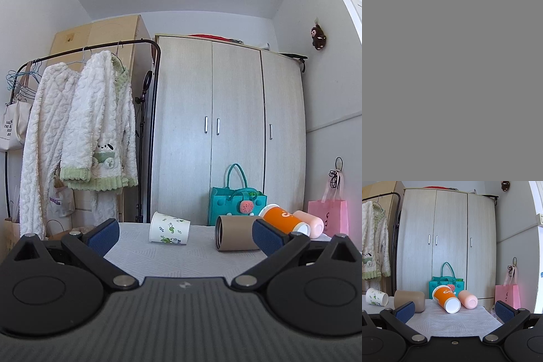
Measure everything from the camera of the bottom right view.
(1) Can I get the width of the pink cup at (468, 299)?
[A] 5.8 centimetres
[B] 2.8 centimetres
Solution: [A] 5.8 centimetres
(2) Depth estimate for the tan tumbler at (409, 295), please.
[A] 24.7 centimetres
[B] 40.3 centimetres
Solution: [B] 40.3 centimetres
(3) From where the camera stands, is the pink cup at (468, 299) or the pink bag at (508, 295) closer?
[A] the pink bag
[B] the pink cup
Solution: [B] the pink cup
